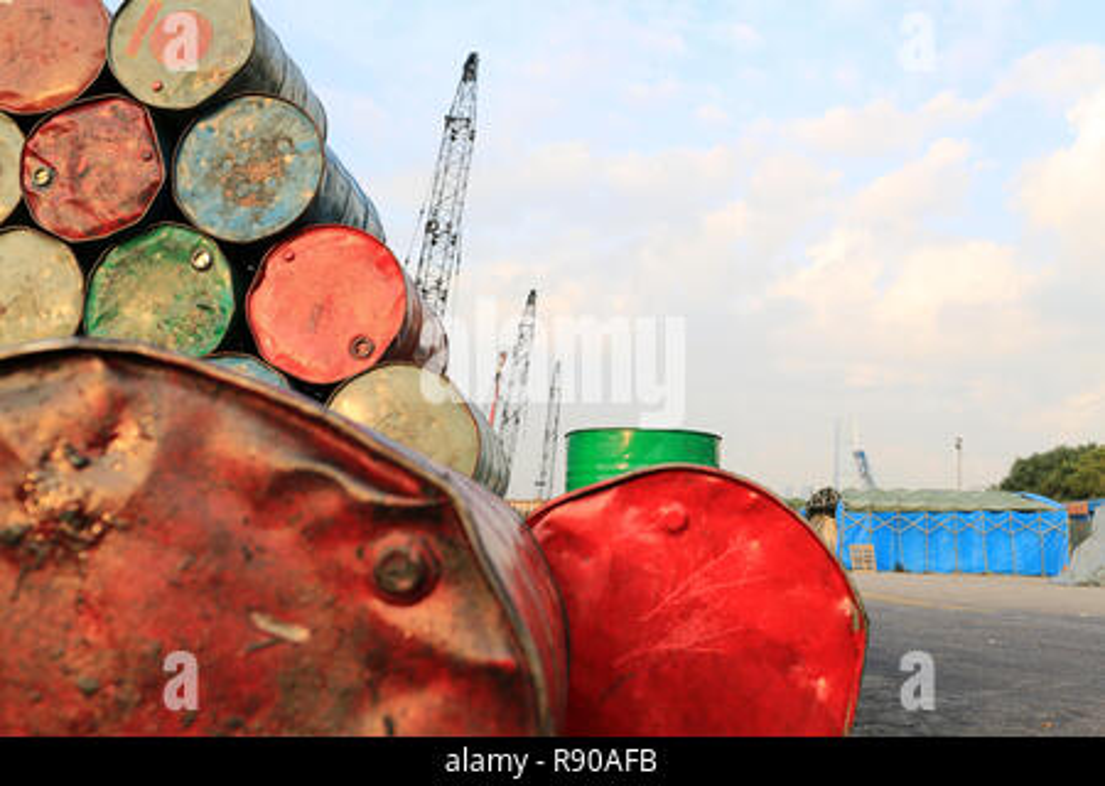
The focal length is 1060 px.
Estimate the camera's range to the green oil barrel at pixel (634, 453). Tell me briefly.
12.3 ft from the camera.

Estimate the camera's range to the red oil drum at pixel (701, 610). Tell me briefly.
5.7 ft from the camera.

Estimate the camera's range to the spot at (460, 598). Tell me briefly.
4.6 ft from the camera.

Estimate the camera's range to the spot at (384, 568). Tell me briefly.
4.6 ft from the camera.

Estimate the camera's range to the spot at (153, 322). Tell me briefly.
9.2 ft from the camera.

